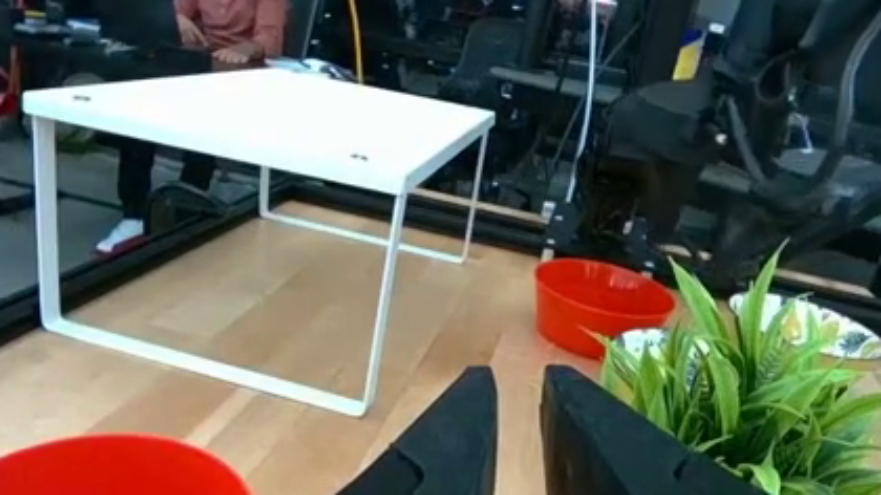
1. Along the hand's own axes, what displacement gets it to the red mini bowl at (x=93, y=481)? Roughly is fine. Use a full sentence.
My fingers reach the red mini bowl at (x=93, y=481) once I move 160 mm to the left, 120 mm down and 139 mm forward.
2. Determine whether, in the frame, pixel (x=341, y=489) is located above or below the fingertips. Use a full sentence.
In the frame, pixel (x=341, y=489) is below the fingertips.
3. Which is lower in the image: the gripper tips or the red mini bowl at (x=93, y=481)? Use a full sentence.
In the image, the red mini bowl at (x=93, y=481) appears lower than the gripper tips.
